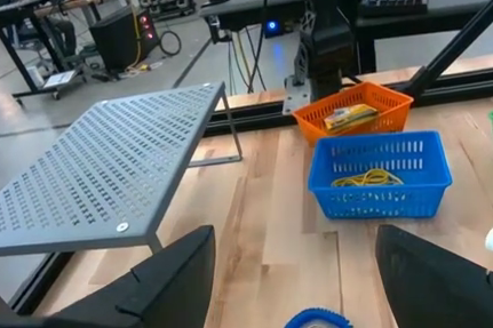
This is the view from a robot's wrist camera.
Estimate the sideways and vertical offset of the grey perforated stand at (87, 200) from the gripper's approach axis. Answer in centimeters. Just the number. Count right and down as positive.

[-18.0, 8.9]

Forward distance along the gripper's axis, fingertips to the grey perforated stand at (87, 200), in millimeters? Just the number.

224

